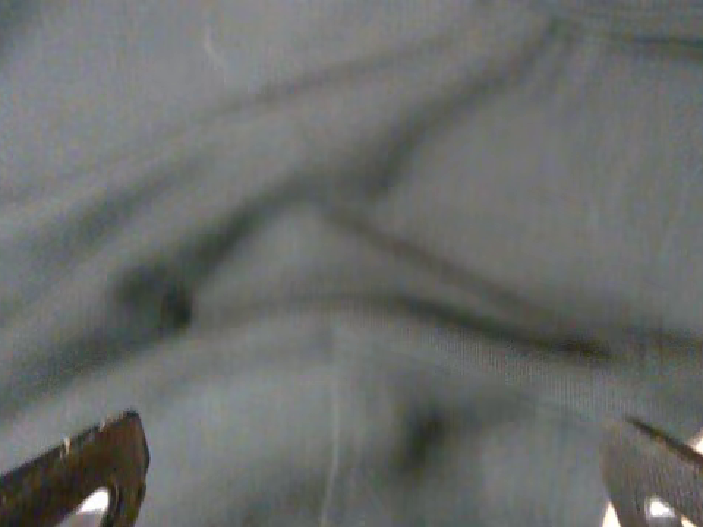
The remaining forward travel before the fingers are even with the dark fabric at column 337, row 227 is 3 inches.
